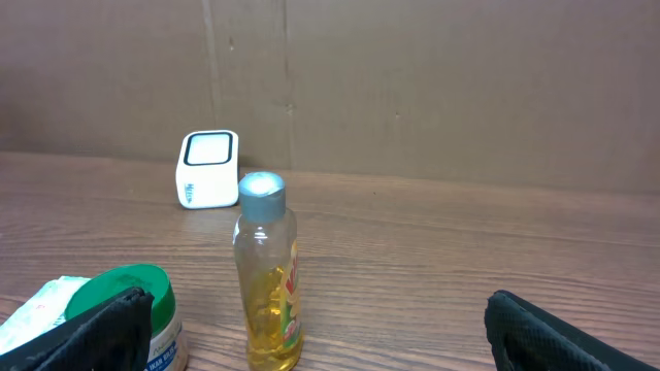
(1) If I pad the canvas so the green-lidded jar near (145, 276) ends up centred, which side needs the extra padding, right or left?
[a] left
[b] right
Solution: [a]
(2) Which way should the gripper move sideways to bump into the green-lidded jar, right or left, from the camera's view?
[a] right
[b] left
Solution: [b]
